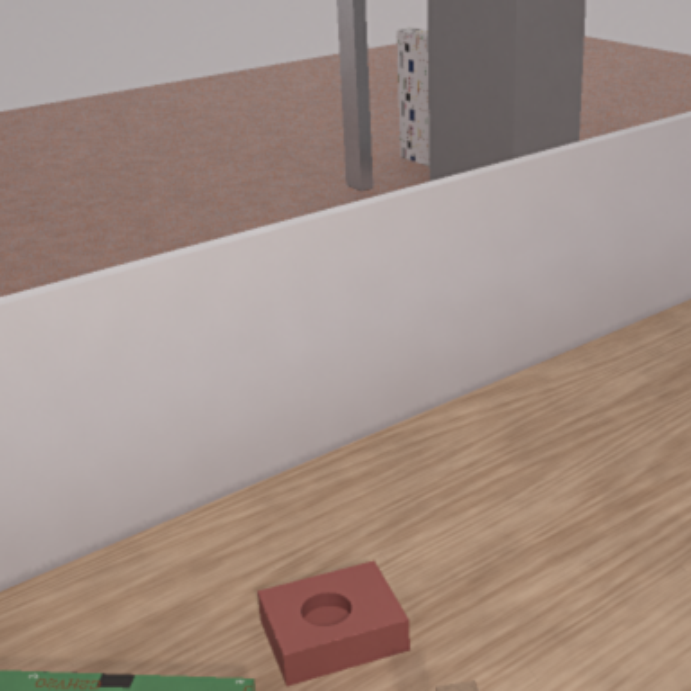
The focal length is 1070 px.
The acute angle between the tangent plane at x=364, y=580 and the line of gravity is 90°.
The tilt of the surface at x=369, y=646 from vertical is 0°.
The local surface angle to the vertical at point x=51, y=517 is 0°.
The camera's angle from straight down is 64°.
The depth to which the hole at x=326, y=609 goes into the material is 1.4 centimeters.
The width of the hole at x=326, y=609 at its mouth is 4.0 centimeters.
